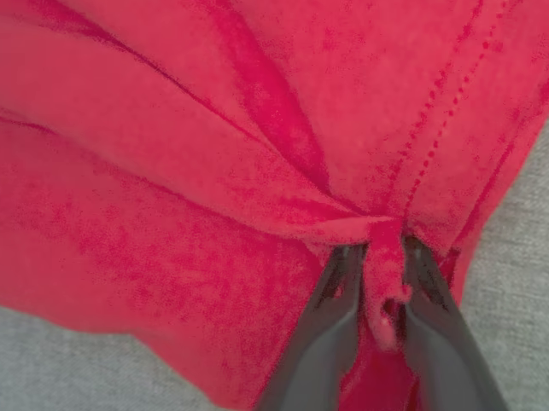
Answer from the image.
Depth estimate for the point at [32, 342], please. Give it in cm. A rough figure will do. roughly 14 centimetres
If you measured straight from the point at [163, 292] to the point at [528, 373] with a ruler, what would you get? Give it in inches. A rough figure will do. roughly 4 inches
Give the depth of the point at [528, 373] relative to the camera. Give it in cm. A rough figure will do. roughly 8 centimetres
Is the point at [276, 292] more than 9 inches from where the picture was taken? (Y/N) N
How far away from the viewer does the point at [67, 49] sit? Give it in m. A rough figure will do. roughly 0.13 metres
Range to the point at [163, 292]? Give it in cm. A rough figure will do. roughly 12 centimetres
